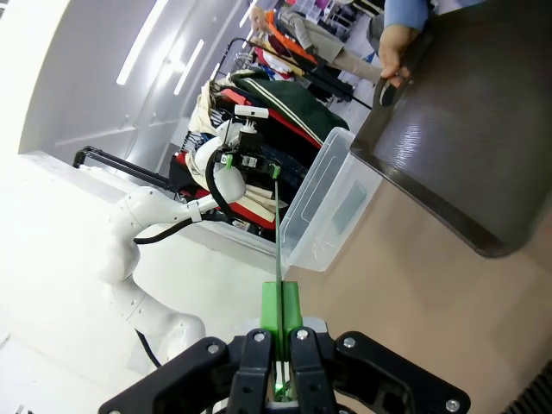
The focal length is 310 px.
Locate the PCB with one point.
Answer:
(278,228)

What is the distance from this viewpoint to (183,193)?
2.05 meters

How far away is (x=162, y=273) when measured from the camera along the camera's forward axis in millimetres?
1954

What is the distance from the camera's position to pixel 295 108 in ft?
5.32

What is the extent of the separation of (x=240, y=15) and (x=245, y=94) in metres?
5.17

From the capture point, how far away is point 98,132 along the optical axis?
9.283 feet

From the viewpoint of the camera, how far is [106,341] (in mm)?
2117

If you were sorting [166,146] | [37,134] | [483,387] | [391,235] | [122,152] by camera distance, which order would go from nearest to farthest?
[483,387], [391,235], [37,134], [122,152], [166,146]

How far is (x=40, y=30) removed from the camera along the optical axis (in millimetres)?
1330

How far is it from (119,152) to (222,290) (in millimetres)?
2715

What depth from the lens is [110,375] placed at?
7.394ft

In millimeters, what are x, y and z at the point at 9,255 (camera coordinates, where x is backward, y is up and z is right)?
(-1813, -343, -2141)

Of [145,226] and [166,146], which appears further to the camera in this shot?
[166,146]

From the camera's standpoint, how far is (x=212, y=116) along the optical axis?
5.740 ft

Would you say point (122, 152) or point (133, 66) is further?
point (122, 152)

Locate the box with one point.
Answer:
(333, 207)

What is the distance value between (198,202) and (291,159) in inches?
41.20

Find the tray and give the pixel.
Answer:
(483, 129)

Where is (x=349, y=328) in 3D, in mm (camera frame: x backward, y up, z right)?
(-519, -205, 130)

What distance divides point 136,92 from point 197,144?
2074mm
